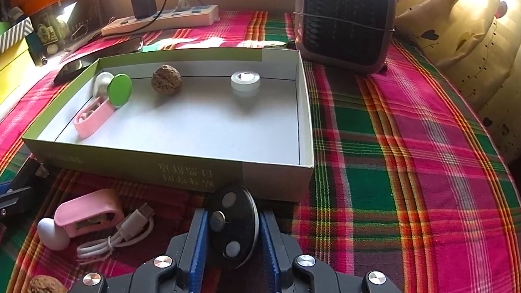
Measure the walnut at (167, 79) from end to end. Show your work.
Actual size ≈ 2.9 cm
Edge pixels: (156, 91), (177, 70)
Size in the image = √((177 − 156)² + (91 − 70)²) = 30 px
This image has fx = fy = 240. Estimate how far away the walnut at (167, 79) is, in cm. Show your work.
Distance from the camera = focal length × actual size ÷ size in the image = 240 × 2.9 ÷ 30 = 23.2 cm
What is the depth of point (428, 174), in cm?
14.8
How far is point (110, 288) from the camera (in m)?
0.064
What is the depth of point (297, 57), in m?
0.212
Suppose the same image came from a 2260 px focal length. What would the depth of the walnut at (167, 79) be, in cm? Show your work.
Distance from the camera = focal length × actual size ÷ size in the image = 2260 × 2.9 ÷ 30 = 218.5 cm
